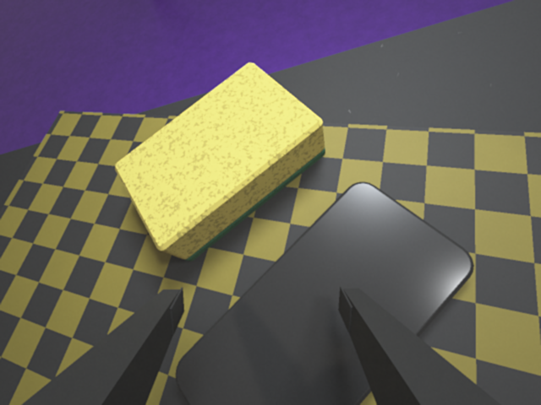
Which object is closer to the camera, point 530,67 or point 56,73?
point 530,67

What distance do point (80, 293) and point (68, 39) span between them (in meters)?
2.724

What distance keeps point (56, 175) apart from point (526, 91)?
34.3 cm

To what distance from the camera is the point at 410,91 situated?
18.6cm

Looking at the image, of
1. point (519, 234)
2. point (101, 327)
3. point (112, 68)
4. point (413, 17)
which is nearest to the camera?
point (519, 234)

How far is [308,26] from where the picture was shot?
1.536 metres

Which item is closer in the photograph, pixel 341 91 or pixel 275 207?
pixel 275 207

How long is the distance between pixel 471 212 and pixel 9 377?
288mm

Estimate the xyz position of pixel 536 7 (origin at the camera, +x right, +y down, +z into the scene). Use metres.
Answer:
(0.180, -0.133, 0.188)

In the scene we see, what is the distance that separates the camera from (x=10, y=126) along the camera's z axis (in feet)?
6.066

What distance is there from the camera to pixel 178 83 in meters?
1.610

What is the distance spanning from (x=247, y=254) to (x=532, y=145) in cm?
17.0

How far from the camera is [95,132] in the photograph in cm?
24.2

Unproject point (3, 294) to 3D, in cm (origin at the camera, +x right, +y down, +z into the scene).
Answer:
(-19.1, 6.6, 19.8)

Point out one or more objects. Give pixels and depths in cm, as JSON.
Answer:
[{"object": "phone", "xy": [301, 315], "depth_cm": 13.8}, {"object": "sponge", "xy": [220, 161], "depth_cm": 15.5}]

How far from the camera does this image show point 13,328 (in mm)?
185

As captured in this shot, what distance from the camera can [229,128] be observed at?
0.163 metres

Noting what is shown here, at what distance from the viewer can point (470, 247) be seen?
140 millimetres
